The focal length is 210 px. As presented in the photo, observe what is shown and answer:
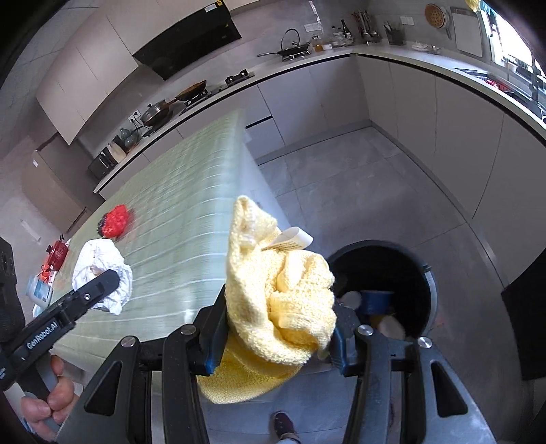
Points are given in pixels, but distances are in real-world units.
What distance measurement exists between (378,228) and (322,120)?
3.665 feet

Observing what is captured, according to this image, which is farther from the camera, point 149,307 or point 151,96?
point 151,96

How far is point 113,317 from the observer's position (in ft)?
0.786

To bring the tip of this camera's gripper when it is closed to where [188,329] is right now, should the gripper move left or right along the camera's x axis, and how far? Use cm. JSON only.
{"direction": "left", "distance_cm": 3.6}

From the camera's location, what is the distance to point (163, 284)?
9.18 inches

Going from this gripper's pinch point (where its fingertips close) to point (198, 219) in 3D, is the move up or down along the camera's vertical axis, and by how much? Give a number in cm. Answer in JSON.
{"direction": "up", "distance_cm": 5.9}

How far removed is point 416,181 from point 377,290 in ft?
3.684

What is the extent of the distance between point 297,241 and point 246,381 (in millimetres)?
76

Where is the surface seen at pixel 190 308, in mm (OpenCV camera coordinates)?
(-87, 75, 195)

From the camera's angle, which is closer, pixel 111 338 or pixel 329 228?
pixel 111 338

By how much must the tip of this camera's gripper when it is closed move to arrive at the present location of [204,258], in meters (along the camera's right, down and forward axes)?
(-0.081, -0.011, 0.100)

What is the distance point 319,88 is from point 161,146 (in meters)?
1.433

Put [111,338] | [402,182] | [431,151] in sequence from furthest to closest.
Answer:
[402,182], [431,151], [111,338]

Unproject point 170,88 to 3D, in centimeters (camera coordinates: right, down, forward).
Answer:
(-106.4, -149.7, 155.3)

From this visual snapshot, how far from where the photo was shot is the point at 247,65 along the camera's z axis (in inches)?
59.74

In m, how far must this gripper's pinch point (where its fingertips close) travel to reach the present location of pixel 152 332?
0.175

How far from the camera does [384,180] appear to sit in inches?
49.77

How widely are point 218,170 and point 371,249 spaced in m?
0.316

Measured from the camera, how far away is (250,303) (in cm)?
8.0

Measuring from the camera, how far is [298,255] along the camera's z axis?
0.099 meters

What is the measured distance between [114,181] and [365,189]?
2.350 metres

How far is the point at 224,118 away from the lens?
0.574 m

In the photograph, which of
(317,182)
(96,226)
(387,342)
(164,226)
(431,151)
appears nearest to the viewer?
(387,342)

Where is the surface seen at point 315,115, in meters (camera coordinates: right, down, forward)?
(0.351, -1.037, 1.577)

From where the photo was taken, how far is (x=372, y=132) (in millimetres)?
1617

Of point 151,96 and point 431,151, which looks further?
point 151,96

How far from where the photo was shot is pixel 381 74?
1.001 meters
